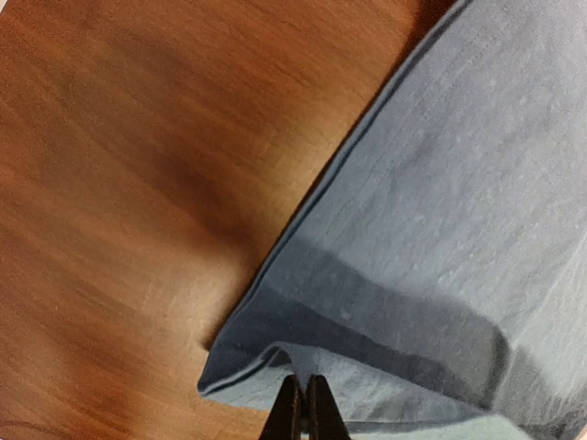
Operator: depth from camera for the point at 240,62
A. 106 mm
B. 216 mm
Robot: A.
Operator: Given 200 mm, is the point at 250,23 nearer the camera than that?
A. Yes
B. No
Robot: A.
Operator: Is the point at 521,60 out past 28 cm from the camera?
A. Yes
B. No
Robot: B.
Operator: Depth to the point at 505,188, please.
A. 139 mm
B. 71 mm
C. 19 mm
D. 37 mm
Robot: A.
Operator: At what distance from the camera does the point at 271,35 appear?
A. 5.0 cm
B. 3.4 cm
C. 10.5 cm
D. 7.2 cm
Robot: C.
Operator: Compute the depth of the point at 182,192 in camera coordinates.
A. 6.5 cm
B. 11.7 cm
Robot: B.
